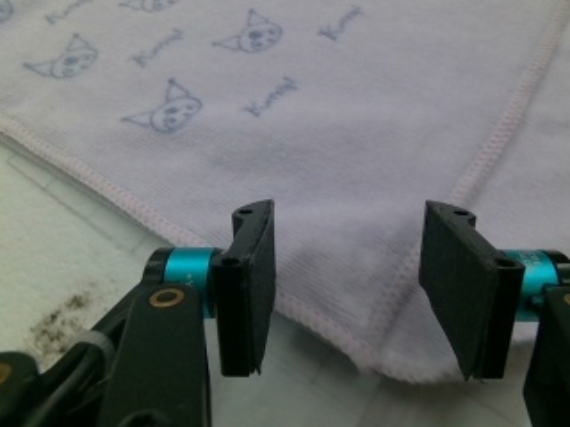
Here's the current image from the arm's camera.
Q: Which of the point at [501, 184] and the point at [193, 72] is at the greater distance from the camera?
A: the point at [193, 72]
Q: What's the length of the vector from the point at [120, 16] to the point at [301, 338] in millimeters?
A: 184 mm
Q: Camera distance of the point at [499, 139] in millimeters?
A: 139 mm
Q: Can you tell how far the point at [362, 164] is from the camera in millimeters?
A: 140 mm
